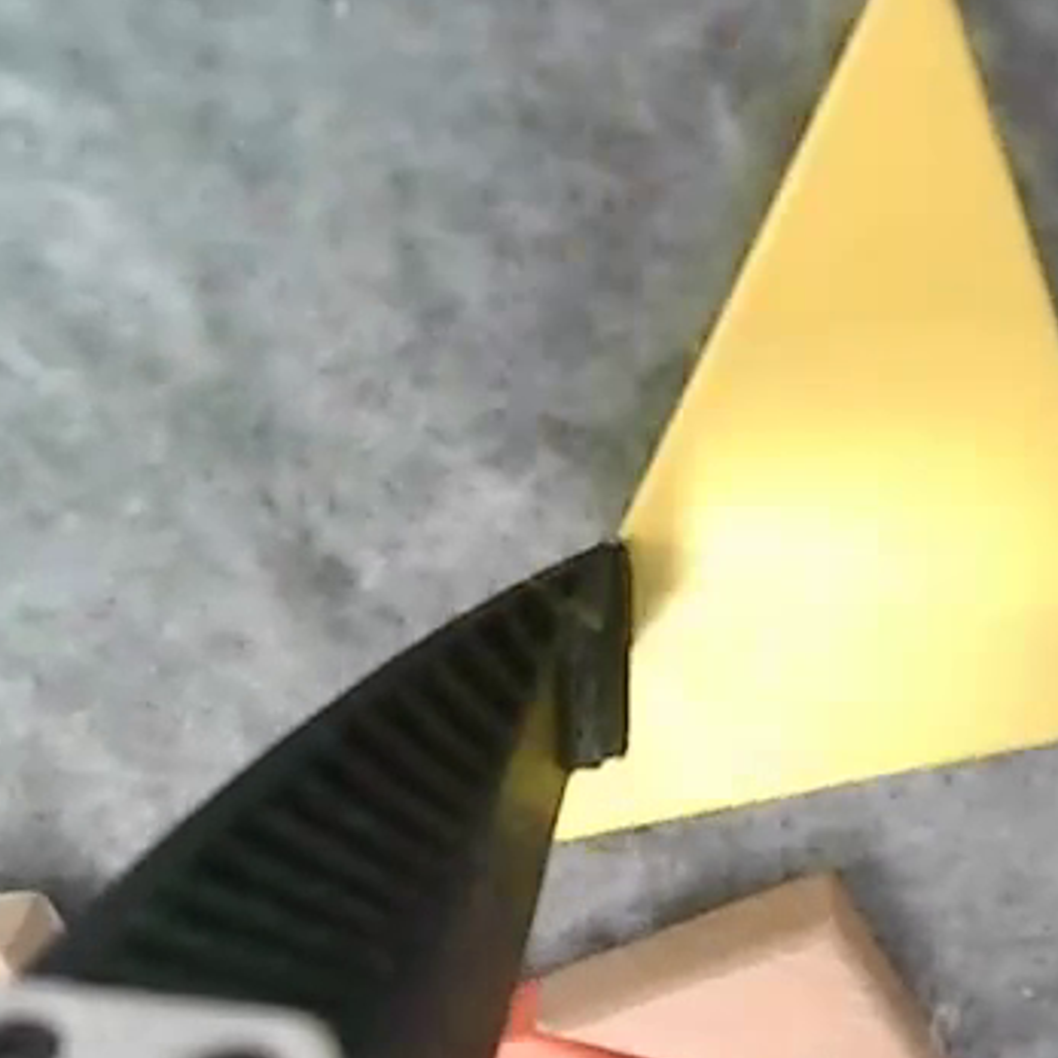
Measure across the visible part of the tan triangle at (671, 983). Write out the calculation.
Actual span ≈ 3.8 cm
Edge pixels: (541, 983), (897, 983)
Span in pixels = 897 - 541 = 356 px
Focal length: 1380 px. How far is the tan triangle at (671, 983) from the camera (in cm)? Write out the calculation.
Depth = focal length × actual span / span in pixels = 1380 × 3.8 / 356 = 14.7 cm
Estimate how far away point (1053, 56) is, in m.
0.10
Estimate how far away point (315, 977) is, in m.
0.08
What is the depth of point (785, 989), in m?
0.14
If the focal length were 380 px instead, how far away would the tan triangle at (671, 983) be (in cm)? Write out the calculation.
Depth = focal length × actual span / span in pixels = 380 × 3.8 / 356 = 4.1 cm
